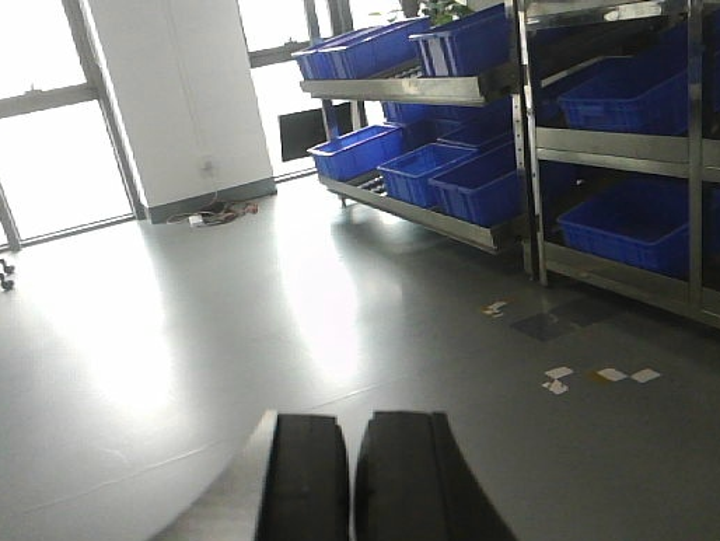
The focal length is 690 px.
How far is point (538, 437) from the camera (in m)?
1.68
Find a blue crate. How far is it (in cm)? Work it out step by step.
Location: (350, 154)
Opposite edges: (317, 169), (401, 135)
Size in the image = √((401 - 317)² + (169 - 135)²) = 91 px
Real size ≈ 50.9 cm
Distance from the camera = focal length × real size / size in the image = 690 × 50.9 / 91 = 385.9 cm
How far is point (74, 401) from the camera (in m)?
2.35
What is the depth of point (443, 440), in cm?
10.7
